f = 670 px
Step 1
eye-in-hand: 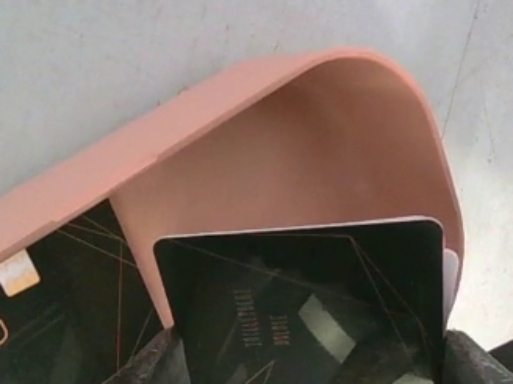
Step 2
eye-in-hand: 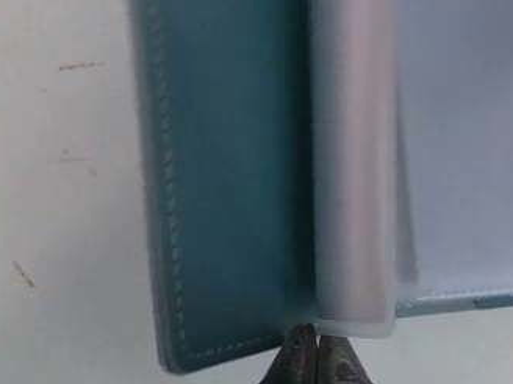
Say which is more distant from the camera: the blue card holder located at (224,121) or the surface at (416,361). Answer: the surface at (416,361)
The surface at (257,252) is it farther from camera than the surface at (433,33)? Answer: no
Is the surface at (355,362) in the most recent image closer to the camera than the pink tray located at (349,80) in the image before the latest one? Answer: yes
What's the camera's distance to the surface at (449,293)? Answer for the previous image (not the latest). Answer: about 130 mm
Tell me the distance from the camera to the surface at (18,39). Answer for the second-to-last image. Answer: about 171 mm
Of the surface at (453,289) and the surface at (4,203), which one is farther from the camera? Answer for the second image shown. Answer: the surface at (4,203)
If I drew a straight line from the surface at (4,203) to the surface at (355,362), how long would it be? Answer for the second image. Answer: about 146 mm
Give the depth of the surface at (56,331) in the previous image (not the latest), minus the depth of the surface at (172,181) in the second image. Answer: 54 mm
